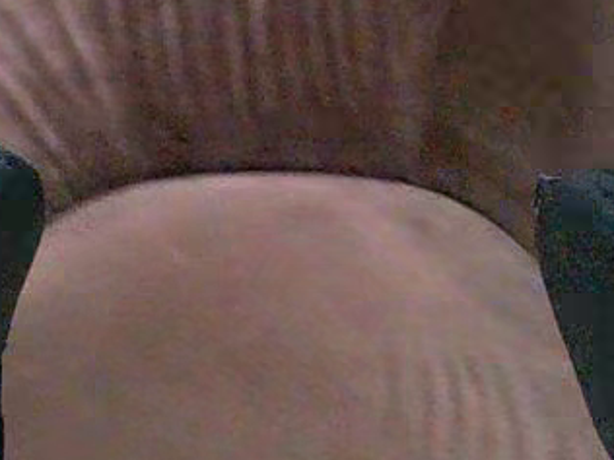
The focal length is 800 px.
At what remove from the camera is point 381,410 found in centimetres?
58.4

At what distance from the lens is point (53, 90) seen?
2.572 feet

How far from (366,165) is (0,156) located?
745 mm

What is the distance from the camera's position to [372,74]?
0.773 meters

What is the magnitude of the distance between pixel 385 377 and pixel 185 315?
175 mm

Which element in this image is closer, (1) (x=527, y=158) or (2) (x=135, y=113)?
(1) (x=527, y=158)

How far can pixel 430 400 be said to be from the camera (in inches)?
23.27

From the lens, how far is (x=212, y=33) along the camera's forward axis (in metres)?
0.787

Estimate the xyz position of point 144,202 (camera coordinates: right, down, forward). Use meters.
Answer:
(-0.175, -0.028, 0.835)

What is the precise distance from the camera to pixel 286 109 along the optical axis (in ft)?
2.665

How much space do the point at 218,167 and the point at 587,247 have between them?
0.783 m

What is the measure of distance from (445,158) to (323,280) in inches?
7.09

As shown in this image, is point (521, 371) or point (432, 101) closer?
point (521, 371)

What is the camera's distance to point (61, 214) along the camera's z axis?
838 millimetres

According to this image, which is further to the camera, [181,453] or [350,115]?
[350,115]

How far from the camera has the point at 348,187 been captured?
826mm

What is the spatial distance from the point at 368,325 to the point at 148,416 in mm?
185

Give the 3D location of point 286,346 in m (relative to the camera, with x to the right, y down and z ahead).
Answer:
(-0.018, 0.090, 0.635)

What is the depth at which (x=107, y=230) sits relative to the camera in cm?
80.0

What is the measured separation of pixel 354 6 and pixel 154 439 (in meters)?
0.432

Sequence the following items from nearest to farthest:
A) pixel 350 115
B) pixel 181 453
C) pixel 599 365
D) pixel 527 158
pixel 599 365
pixel 181 453
pixel 527 158
pixel 350 115

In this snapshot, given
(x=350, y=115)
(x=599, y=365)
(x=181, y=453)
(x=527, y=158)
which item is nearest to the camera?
(x=599, y=365)

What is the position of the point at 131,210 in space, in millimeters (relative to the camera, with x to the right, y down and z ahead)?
(-187, -20, 823)
